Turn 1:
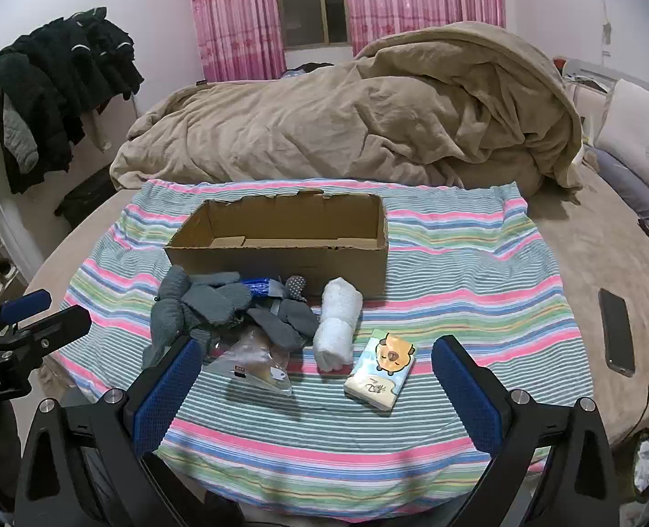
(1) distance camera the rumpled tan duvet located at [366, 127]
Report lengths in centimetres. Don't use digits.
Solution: forty-eight centimetres
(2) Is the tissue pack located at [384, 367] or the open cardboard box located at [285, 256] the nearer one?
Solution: the tissue pack
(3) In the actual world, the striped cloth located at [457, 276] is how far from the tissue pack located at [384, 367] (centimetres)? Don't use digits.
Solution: sixteen centimetres
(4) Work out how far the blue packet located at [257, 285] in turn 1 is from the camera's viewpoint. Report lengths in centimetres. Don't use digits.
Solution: twenty-six centimetres
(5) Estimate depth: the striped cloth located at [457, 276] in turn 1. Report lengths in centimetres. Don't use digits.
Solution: thirty-two centimetres
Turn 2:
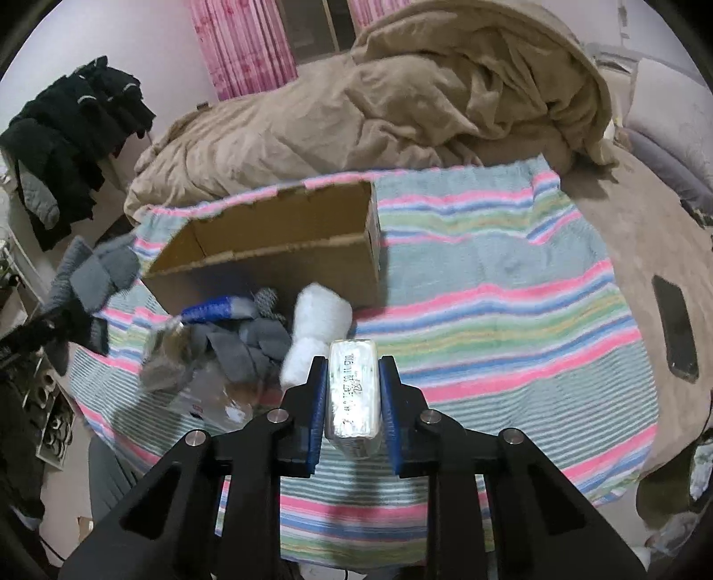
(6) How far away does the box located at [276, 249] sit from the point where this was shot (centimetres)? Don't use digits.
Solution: twenty centimetres
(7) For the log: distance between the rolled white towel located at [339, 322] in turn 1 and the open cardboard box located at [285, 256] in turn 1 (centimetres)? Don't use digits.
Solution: eight centimetres
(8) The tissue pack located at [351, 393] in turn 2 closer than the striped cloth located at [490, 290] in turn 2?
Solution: yes
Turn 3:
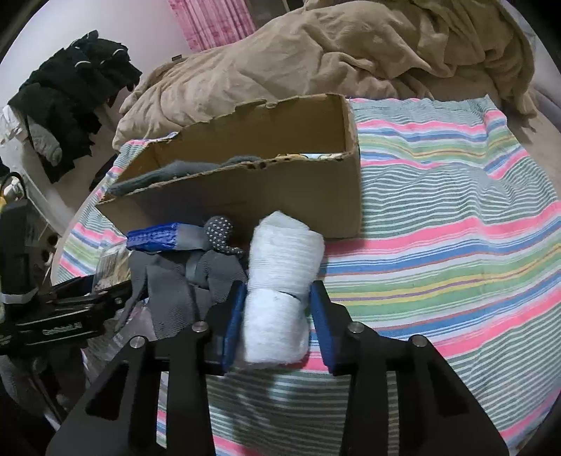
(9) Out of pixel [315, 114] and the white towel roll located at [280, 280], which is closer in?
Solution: the white towel roll located at [280, 280]
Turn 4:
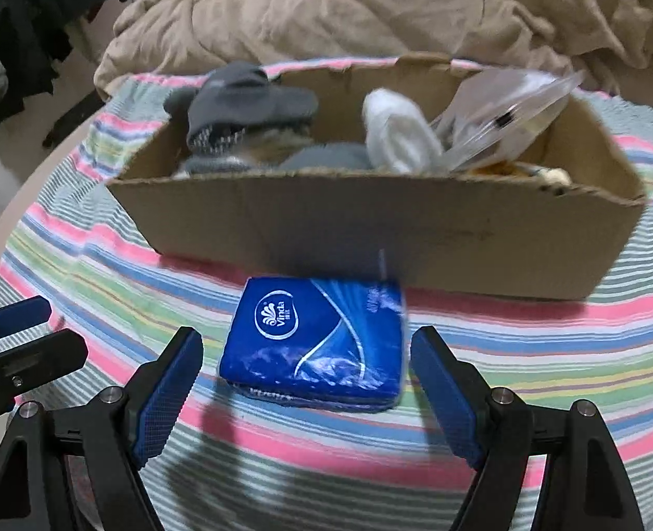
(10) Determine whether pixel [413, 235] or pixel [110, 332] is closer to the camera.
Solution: pixel [413, 235]
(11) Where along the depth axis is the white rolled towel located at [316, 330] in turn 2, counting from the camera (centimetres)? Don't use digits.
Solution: nineteen centimetres
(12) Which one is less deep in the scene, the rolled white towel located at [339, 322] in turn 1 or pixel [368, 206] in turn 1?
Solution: the rolled white towel located at [339, 322] in turn 1
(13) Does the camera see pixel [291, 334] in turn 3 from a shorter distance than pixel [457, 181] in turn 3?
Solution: yes
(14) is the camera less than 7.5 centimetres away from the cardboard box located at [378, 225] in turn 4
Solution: no
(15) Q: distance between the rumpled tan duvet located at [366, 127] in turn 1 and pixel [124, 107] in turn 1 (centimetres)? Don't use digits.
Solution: one hundred ninety-six centimetres
